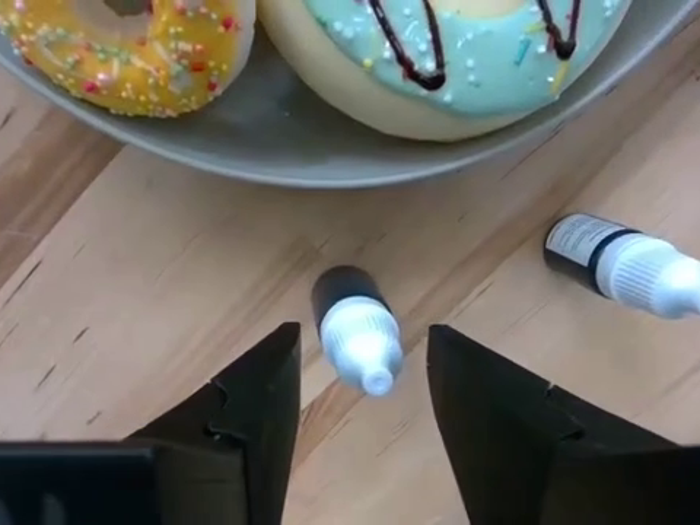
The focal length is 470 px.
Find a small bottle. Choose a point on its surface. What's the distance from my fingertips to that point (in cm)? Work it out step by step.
Where the fingertips would meet: pixel (372, 349), depth: about 11.0 cm
Small bottle: pixel (624, 263), depth: about 10.8 cm
Forward = object depth - fingertip depth = 10.8 - 11.0 = -0.2 cm
Right of the fingertips: about 5.8 cm
Down from the fingertips: about -2.0 cm
Straight-line distance = sqrt(forward^2 + right^2 + down^2) = sqrt((-0.2)^2 + 5.8^2 + (-2.0)^2) = 6.1 cm
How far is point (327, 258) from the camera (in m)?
0.132
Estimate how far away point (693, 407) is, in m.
0.162
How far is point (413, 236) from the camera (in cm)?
13.3
